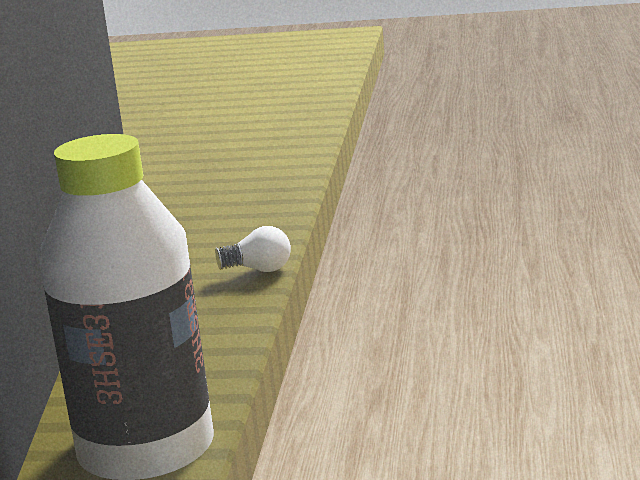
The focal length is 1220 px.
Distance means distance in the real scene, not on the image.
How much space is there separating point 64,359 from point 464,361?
1.746m

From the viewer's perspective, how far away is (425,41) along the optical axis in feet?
14.555

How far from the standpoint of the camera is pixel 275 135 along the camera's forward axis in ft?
2.788

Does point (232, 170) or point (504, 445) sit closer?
point (232, 170)

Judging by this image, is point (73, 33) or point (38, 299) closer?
point (38, 299)

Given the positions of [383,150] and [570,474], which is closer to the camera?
[570,474]

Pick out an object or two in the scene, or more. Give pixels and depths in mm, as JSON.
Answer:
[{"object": "bulb", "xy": [257, 251], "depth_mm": 615}]

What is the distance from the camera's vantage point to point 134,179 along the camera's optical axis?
433 mm

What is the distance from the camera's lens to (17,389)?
0.475 meters

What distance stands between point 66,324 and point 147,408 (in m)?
0.043

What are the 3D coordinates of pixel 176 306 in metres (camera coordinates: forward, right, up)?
(0.443, -0.052, -0.024)

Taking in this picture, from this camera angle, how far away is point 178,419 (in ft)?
1.492

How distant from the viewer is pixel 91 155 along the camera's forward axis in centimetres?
42.7

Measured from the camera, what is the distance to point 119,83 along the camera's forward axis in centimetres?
103.0

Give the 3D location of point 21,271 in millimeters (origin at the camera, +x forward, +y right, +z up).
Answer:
(496, -121, -13)

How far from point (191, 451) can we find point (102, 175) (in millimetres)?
113

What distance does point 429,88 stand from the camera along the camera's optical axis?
383.9cm

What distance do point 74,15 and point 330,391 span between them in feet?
4.940
